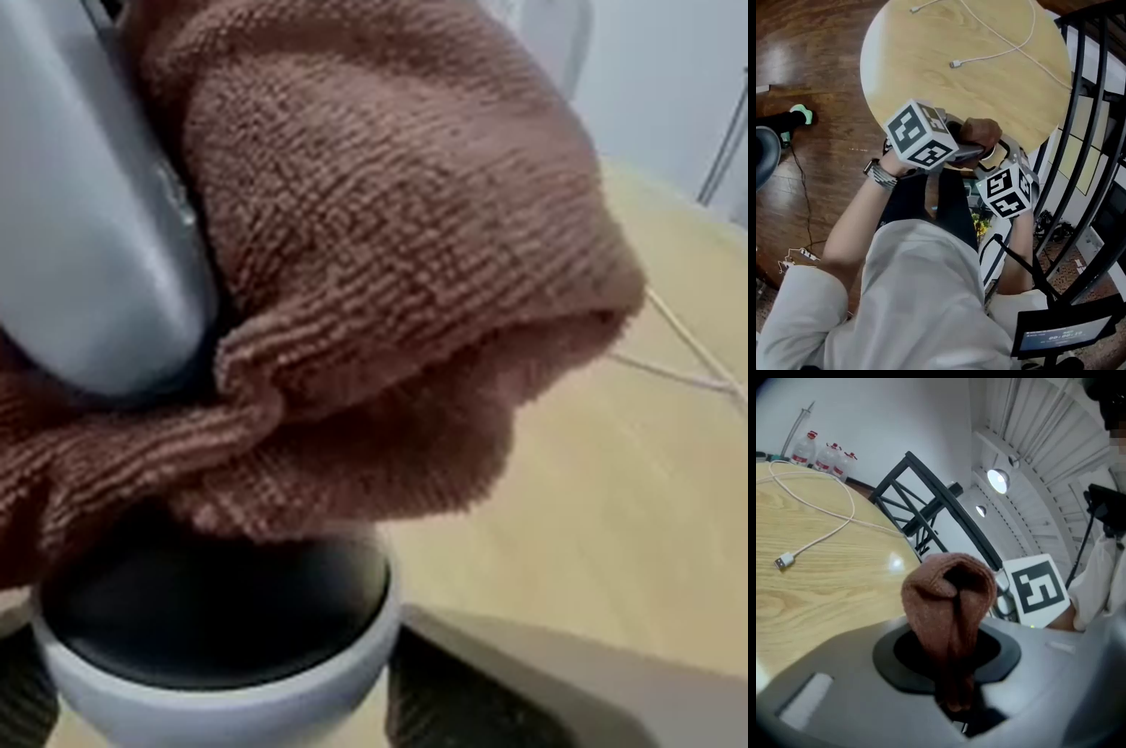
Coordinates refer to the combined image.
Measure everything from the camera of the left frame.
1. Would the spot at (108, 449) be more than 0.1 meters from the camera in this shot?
no
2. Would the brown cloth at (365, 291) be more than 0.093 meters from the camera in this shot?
no
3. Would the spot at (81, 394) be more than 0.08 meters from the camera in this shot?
no
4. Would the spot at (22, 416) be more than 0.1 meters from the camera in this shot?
no
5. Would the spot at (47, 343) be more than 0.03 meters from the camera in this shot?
yes
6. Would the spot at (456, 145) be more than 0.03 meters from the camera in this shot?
yes
